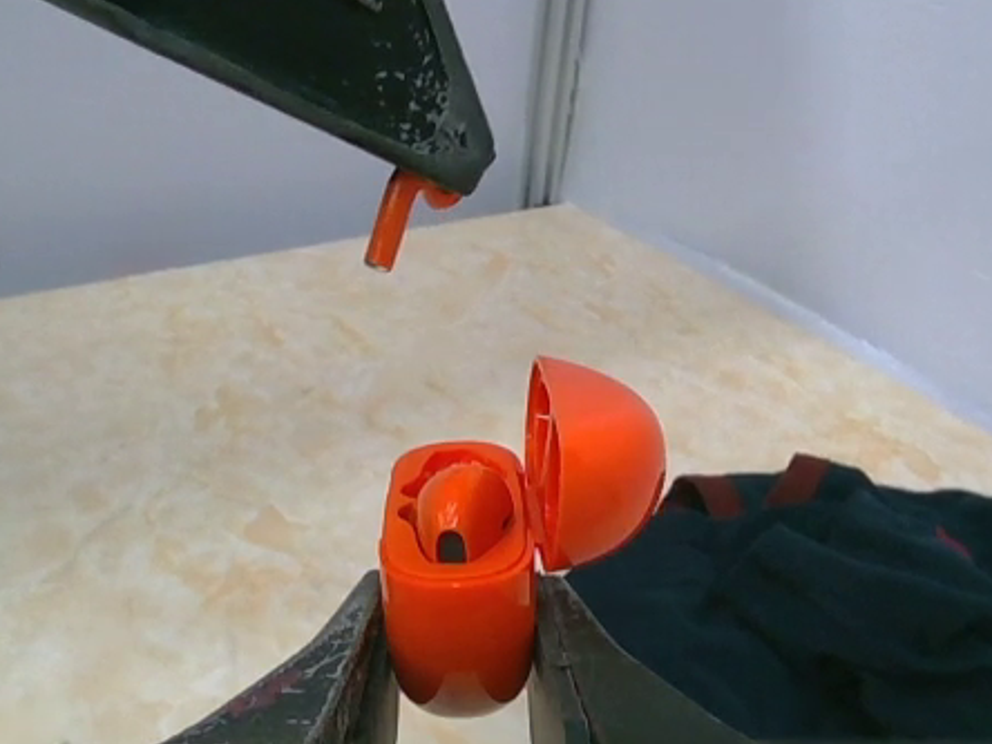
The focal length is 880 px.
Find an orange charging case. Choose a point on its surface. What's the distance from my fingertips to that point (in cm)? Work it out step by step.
Where the fingertips would meet: at (476, 593), depth ≈ 14.9 cm
Orange charging case: at (470, 512), depth ≈ 11.7 cm
Forward = object depth - fingertip depth = 11.7 - 14.9 = -3.2 cm
Right of the fingertips ≈ 0.0 cm
Down from the fingertips ≈ -1.5 cm
Total distance = sqrt(forward^2 + right^2 + down^2) = sqrt((-3.2)^2 + 0.0^2 + (-1.5)^2) = 3.5 cm
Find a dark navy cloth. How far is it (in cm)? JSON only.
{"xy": [818, 602], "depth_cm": 34.1}
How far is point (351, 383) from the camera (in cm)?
57.2
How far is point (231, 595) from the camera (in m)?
0.41
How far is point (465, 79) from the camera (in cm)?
16.1
